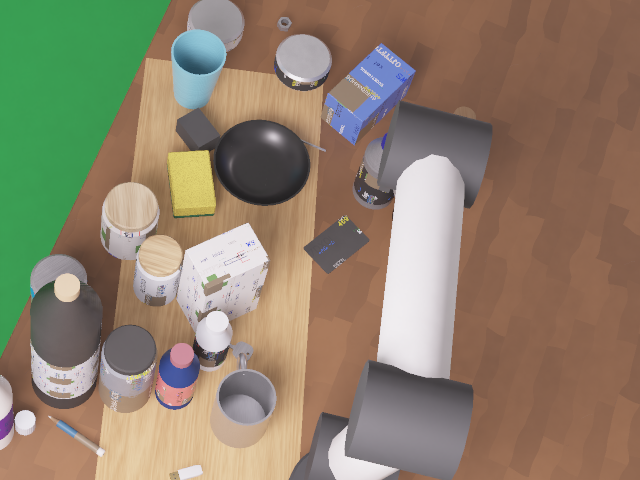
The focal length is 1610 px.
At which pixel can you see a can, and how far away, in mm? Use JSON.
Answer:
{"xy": [218, 20], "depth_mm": 2425}

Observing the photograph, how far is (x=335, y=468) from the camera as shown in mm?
1931

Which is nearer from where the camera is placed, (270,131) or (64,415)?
(64,415)

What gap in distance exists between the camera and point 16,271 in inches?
127.67

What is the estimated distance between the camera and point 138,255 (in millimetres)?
2171

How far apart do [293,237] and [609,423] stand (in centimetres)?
52.1

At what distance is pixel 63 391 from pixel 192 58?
1.828 ft

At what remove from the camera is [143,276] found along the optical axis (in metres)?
2.167

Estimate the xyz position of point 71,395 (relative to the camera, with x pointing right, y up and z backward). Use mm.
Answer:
(-327, -204, -2119)

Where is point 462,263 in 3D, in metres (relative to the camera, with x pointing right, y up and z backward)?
(0.208, -0.034, -2.350)

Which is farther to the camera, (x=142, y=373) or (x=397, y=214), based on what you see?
(x=142, y=373)

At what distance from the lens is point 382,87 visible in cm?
237.4

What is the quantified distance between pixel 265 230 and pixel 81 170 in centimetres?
112.9

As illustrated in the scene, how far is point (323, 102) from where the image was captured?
243.2 centimetres

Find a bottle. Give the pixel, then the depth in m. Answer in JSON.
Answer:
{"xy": [177, 377], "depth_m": 2.091}

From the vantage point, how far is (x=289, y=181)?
92.73 inches

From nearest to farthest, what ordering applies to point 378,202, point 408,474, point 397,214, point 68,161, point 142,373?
1. point 397,214
2. point 142,373
3. point 408,474
4. point 378,202
5. point 68,161

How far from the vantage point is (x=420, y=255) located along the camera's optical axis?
1.673 meters

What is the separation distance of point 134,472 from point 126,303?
0.244 meters
